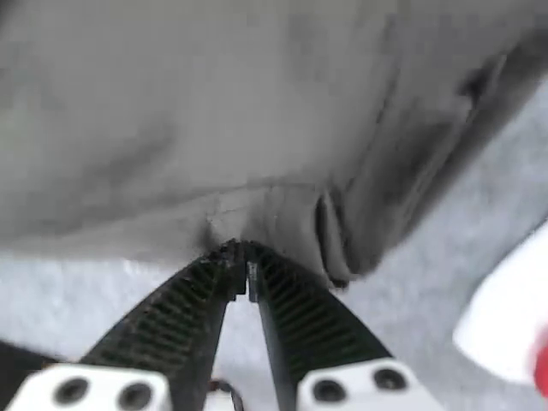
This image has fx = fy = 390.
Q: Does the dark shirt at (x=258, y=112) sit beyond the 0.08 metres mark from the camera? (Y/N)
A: Y
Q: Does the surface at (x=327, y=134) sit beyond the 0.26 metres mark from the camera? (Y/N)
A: N
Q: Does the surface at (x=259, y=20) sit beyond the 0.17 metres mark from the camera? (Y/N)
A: N
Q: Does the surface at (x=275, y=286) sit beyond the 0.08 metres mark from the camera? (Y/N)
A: Y
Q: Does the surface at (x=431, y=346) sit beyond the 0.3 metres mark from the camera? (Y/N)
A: N
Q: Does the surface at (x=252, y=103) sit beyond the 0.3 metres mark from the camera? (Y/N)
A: N
